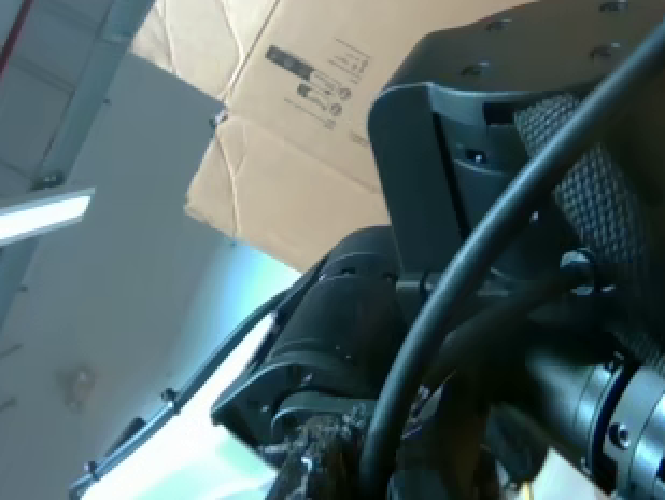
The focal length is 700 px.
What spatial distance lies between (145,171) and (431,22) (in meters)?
3.542

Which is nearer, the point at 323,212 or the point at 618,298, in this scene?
the point at 618,298

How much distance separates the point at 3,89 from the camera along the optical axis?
3.849 metres

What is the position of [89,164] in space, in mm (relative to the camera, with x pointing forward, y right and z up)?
(4274, -1451, 517)

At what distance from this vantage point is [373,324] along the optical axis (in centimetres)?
20.8

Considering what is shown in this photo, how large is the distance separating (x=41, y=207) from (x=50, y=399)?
1529mm

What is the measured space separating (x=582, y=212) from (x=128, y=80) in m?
4.296

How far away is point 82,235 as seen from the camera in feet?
14.360

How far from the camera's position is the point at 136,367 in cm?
448.6

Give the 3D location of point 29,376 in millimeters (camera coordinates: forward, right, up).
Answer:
(4613, -1907, -786)

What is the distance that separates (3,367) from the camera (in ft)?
15.183

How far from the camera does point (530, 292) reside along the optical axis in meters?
0.154

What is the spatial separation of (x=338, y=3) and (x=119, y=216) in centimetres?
362.0

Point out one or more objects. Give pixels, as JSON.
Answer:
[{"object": "strand", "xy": [560, 182]}]

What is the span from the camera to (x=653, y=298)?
0.143 metres

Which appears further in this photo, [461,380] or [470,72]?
[461,380]

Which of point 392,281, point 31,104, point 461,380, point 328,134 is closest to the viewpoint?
point 461,380

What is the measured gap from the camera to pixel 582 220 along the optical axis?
0.449 feet
